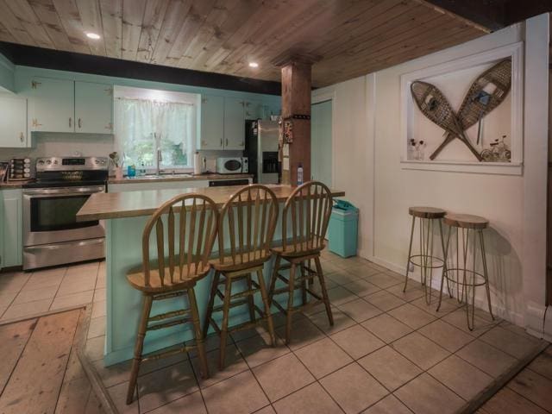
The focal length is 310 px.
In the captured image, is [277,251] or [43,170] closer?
[277,251]

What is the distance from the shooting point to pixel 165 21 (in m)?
2.24

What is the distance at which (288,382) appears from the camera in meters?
1.79

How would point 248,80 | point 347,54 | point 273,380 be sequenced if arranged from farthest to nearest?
1. point 248,80
2. point 347,54
3. point 273,380

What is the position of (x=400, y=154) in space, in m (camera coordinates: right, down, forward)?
(1.35, -0.56, 3.33)

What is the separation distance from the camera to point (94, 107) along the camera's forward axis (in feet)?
12.8

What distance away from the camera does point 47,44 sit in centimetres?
278

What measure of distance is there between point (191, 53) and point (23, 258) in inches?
113

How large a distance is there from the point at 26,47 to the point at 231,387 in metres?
4.24

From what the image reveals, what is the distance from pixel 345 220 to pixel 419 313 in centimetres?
154

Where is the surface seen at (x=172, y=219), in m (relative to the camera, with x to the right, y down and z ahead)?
(-0.53, 0.06, 1.59)

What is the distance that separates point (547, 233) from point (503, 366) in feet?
3.23

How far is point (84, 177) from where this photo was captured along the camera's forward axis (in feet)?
12.5

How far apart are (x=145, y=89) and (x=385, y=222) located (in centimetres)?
368

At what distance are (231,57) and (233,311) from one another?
2350 millimetres

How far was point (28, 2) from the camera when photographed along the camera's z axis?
203cm

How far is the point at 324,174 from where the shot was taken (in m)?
4.70

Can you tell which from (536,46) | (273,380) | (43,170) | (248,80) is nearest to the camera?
(273,380)

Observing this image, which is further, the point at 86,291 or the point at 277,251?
the point at 86,291

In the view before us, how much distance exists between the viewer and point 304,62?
116 inches

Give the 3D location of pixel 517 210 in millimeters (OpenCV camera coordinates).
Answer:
(1855, 30, 2371)

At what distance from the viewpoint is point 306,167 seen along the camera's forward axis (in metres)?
3.03

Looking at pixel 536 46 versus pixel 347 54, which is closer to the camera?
pixel 536 46
